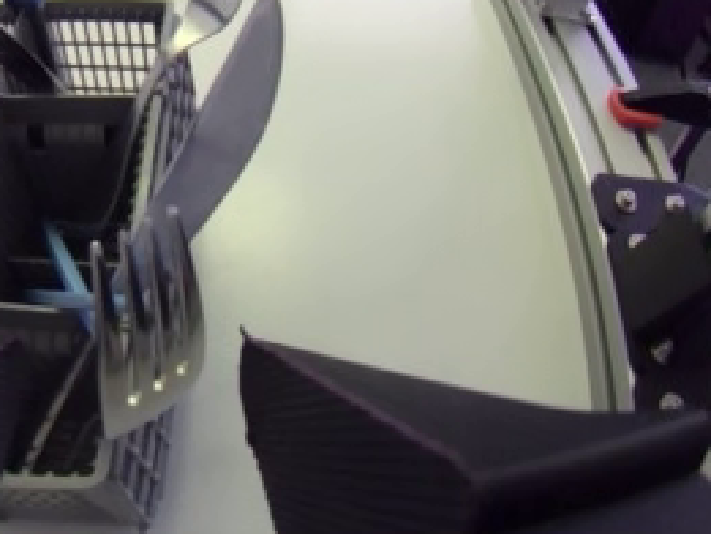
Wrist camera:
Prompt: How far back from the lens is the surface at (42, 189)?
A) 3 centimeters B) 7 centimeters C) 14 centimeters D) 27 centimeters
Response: D)

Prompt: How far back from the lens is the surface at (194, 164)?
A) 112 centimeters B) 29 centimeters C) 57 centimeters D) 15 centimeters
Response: D)

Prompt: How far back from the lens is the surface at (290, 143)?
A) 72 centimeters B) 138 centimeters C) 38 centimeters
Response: C)

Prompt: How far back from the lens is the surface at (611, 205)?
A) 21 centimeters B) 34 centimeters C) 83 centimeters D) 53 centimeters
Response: B)

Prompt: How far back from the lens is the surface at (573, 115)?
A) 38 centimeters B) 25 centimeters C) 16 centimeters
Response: A)

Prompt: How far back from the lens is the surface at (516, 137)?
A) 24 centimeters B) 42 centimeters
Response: B)

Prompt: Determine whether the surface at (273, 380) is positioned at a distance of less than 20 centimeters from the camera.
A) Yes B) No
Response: A)

